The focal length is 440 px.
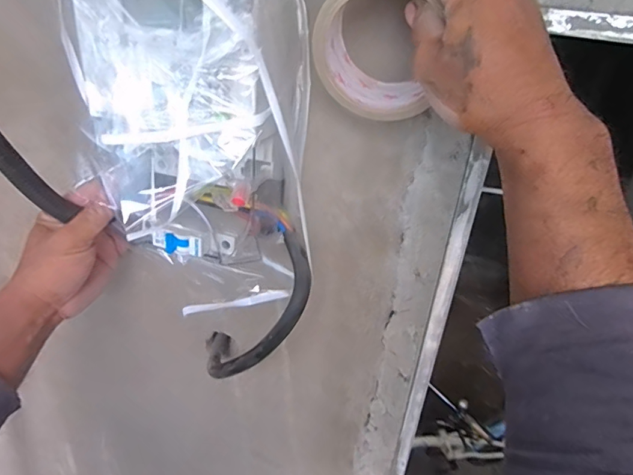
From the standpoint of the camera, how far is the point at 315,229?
414 millimetres

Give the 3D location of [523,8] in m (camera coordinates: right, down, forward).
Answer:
(0.104, -0.115, 0.218)

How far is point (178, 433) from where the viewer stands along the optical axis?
643 mm

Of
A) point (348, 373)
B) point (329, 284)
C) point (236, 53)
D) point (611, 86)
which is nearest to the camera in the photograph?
point (236, 53)

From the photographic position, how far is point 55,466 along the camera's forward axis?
0.757 metres

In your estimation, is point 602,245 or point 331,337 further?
point 331,337

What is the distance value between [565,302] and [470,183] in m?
0.182

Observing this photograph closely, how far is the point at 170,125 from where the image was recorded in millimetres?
310

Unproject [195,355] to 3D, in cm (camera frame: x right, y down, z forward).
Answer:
(-14.7, 14.4, 54.3)

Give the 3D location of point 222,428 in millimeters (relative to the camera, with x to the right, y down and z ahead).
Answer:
(-127, 259, 605)

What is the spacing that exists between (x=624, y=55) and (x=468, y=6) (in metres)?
2.249

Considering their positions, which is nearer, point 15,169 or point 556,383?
point 556,383

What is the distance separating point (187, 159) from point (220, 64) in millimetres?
68

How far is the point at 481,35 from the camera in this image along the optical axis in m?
0.216

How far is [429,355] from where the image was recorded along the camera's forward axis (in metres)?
0.444

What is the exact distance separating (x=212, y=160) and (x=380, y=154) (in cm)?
13.9

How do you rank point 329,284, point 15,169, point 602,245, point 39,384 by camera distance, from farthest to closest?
point 39,384 → point 329,284 → point 15,169 → point 602,245

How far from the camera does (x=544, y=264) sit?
205 mm

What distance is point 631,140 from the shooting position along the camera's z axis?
6.399 ft

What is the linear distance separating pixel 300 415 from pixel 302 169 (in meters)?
0.316

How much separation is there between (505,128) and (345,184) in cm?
18.3

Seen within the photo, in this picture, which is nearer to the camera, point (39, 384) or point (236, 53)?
point (236, 53)

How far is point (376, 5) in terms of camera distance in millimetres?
323
